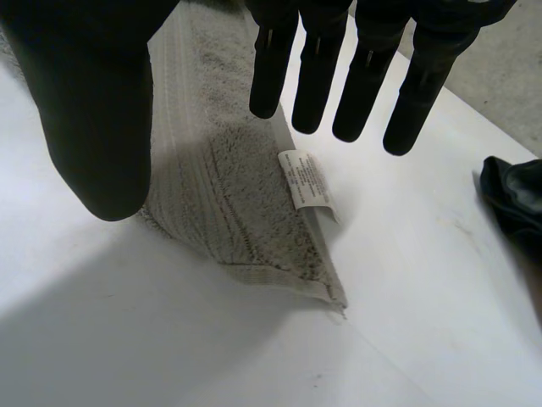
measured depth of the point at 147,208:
15.6 centimetres
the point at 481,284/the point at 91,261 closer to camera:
the point at 91,261
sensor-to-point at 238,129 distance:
21.7 centimetres
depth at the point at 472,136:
43.6 centimetres
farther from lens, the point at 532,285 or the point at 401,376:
the point at 532,285
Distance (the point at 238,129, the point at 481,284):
19.8 centimetres
